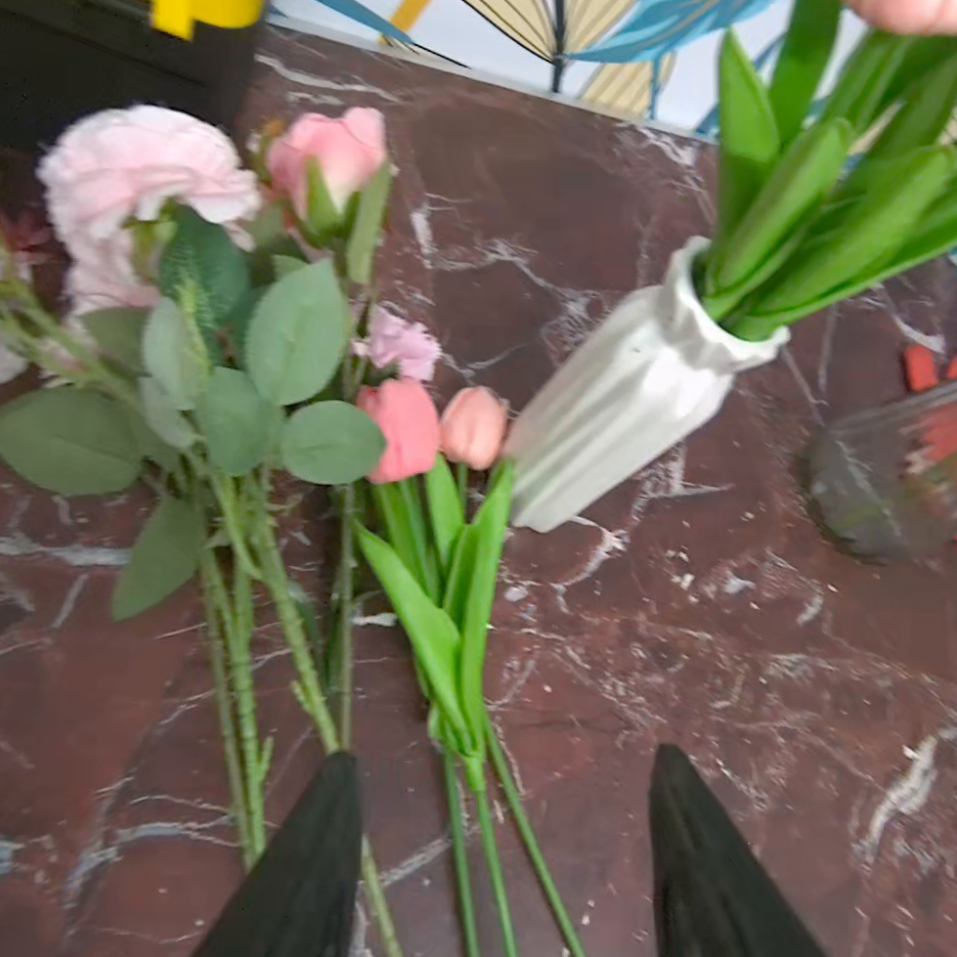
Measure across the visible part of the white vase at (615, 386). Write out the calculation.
Actual size ≈ 5.6 cm
Endpoints: (579, 347), (670, 447)
Size in the image = sqrt((670 - 579)^2 + (447 - 347)^2) = 135 px
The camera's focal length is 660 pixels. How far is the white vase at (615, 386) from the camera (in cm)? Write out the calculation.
Distance = focal length * actual size / size in the image = 660 * 5.6 / 135 = 27.4 cm
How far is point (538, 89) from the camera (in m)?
0.613
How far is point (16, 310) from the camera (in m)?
0.290
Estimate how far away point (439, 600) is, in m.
0.327
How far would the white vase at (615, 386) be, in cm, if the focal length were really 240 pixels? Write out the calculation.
Distance = focal length * actual size / size in the image = 240 * 5.6 / 135 = 10.0 cm
